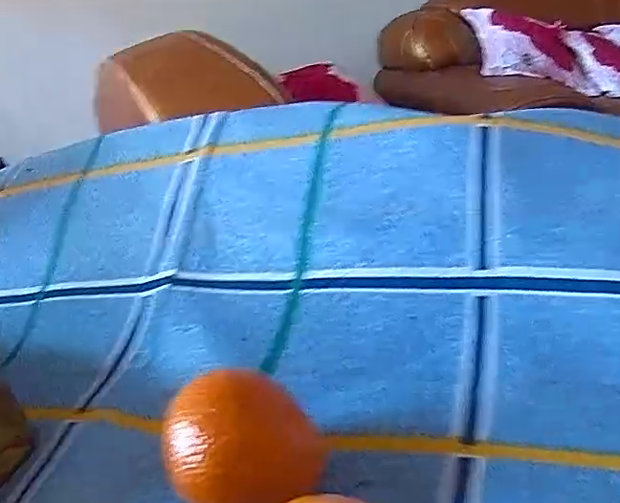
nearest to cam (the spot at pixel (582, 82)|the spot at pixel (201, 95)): The spot at pixel (201, 95).
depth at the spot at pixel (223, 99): 1.191 m.
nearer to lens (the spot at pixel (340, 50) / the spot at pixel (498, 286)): The spot at pixel (498, 286).
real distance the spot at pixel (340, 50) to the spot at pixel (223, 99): 1.511 m.
